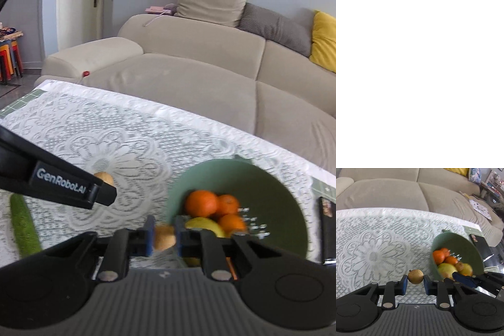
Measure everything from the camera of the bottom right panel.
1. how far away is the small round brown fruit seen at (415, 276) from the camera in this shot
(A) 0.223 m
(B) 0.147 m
(B) 0.147 m
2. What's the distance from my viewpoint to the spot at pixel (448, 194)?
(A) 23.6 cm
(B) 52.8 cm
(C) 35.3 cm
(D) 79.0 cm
(D) 79.0 cm
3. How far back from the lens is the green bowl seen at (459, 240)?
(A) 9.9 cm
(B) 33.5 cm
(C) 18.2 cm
(B) 33.5 cm
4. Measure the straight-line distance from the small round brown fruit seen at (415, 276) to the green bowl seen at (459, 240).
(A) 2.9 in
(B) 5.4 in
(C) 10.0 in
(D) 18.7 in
(C) 10.0 in
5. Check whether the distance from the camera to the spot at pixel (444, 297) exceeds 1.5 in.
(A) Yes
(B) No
(A) Yes
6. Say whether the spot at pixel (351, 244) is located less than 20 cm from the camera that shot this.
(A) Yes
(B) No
(B) No
